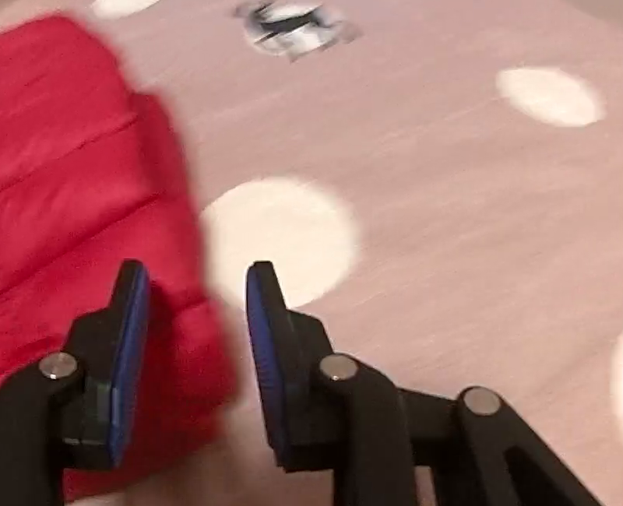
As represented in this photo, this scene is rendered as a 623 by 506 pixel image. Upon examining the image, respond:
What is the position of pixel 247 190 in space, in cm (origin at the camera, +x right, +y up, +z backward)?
(-3.1, 3.1, -23.0)

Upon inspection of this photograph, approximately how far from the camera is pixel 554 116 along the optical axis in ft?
0.844

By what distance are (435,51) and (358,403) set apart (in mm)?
285

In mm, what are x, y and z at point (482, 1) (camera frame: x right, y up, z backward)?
(156, 198, -346)

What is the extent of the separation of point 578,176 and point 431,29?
0.160 meters

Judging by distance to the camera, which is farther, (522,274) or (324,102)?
(324,102)

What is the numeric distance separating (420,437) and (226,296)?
13.3 cm

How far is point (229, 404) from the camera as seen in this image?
0.169 metres

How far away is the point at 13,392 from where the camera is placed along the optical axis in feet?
0.208

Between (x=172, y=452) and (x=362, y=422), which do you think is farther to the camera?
(x=172, y=452)

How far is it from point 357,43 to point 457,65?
0.071m

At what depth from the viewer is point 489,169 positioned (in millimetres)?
233

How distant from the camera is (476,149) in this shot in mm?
242

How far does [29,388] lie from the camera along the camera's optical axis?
0.065 m

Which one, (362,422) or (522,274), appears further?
(522,274)

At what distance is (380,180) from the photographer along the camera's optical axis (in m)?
0.232

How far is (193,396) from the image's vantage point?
14.1cm

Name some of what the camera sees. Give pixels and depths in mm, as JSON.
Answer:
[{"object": "bedspread", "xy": [470, 175], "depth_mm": 231}]
